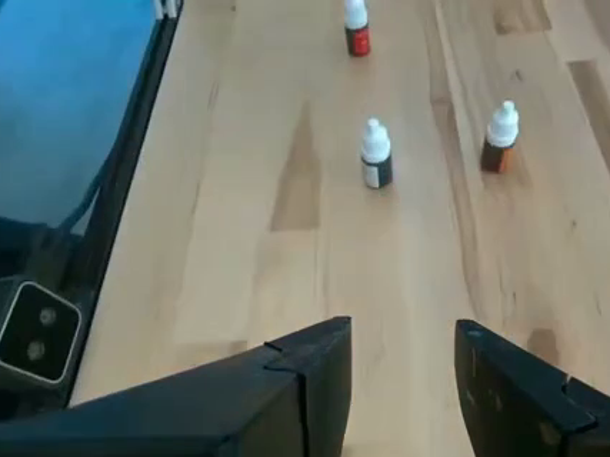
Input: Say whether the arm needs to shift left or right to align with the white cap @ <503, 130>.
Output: Right.
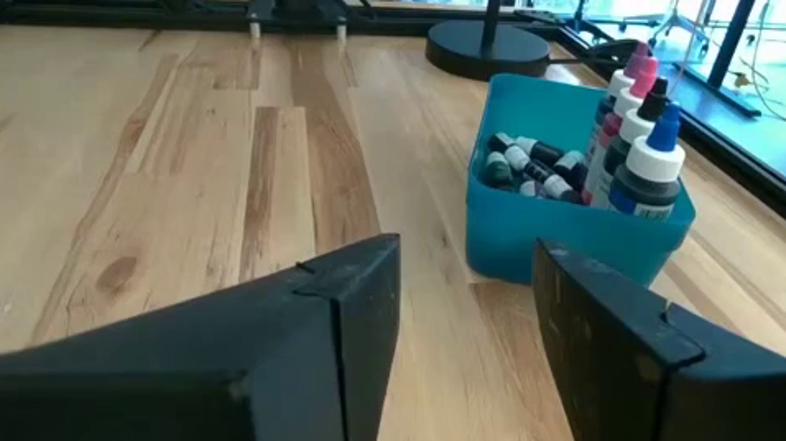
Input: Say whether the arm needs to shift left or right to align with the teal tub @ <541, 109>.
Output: Right.
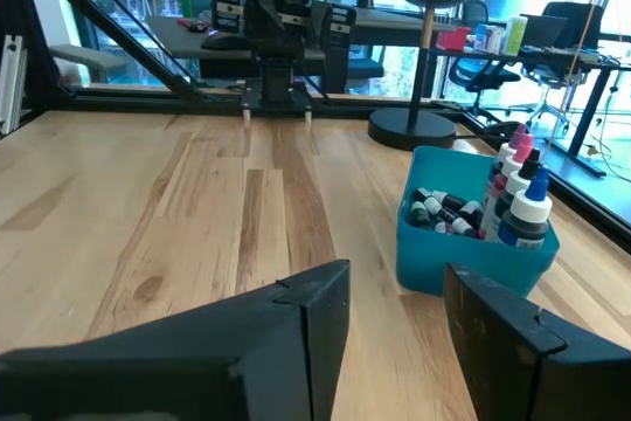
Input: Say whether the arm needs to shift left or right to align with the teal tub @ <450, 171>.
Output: Right.
